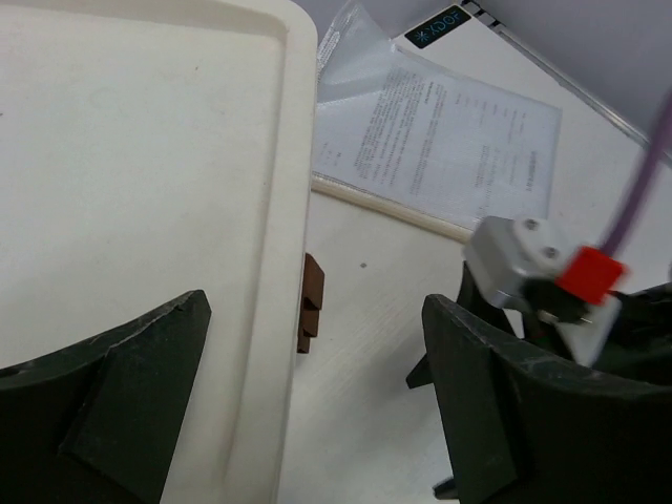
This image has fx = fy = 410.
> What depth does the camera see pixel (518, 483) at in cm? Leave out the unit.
7.7
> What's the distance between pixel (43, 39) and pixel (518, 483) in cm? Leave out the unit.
25.6
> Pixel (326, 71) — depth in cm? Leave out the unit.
48.7
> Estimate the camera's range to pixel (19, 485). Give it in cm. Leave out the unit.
6.6
